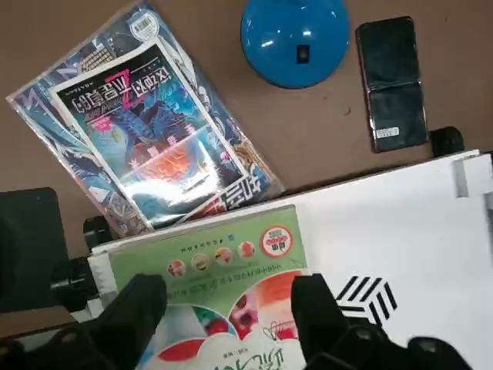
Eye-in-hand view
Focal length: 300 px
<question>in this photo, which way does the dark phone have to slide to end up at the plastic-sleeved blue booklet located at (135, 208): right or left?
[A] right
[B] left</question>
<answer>B</answer>
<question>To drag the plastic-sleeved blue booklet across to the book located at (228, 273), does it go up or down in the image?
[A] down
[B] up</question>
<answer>A</answer>
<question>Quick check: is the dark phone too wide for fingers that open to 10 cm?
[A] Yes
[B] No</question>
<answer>B</answer>
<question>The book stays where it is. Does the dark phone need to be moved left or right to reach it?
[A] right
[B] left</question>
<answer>B</answer>
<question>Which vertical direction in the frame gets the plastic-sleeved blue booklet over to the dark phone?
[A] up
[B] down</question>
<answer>A</answer>
